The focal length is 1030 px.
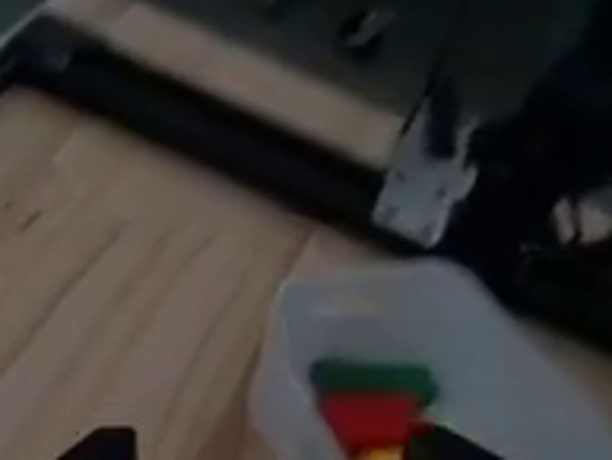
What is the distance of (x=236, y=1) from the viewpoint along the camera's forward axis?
9.711 ft

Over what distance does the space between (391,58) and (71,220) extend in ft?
7.61

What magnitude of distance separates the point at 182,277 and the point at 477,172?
23.7 centimetres

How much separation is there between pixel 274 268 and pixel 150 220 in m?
0.09

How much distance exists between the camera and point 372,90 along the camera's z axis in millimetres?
2748

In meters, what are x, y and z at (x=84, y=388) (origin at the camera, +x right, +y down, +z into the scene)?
(-0.125, 0.089, 0.562)

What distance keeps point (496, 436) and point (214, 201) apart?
26.3cm

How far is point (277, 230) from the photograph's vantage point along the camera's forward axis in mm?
738

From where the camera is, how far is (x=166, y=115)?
0.78 metres

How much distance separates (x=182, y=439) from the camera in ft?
1.83

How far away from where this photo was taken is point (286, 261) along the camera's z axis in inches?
28.02

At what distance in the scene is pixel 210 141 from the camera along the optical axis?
2.522ft

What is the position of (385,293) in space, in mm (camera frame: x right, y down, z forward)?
(45, 38, 615)

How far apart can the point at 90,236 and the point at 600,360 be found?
1.211 ft

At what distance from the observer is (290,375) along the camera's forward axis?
542mm

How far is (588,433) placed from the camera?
55.1 centimetres

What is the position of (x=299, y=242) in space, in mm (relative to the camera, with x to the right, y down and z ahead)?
(-7, 10, 733)
